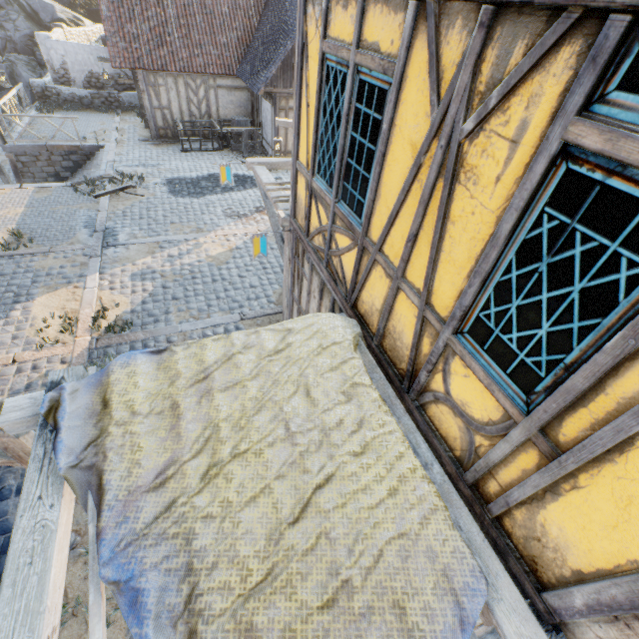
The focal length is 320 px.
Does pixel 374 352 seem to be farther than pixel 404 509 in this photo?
Yes

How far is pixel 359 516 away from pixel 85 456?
2.10 m

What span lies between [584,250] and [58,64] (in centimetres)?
2693

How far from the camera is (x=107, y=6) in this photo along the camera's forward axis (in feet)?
45.7

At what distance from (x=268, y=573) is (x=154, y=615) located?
25.8 inches

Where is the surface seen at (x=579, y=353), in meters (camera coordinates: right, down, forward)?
(1.32, 0.17, 1.62)

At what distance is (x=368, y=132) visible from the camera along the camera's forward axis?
2961mm

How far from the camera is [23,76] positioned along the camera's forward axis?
22203 millimetres

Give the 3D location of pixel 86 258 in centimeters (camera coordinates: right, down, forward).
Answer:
(-658, -173, 902)

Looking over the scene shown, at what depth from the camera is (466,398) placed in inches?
95.6

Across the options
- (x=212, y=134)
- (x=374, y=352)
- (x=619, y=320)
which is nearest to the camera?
(x=619, y=320)

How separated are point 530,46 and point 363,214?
1861mm

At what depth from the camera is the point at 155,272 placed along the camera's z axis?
888 centimetres

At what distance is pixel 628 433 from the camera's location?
57.4 inches

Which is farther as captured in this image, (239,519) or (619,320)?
(239,519)

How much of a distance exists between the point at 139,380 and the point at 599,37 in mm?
3611

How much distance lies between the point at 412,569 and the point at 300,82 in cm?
518

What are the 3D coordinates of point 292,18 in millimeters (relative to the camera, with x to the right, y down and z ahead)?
(-1110, -12175, 12922)

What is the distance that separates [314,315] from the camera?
3.73m

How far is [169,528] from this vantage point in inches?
83.7

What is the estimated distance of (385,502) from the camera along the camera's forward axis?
236 cm

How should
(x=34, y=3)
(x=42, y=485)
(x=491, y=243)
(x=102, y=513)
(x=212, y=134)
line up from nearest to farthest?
(x=491, y=243) → (x=102, y=513) → (x=42, y=485) → (x=212, y=134) → (x=34, y=3)

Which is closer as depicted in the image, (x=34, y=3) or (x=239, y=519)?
(x=239, y=519)
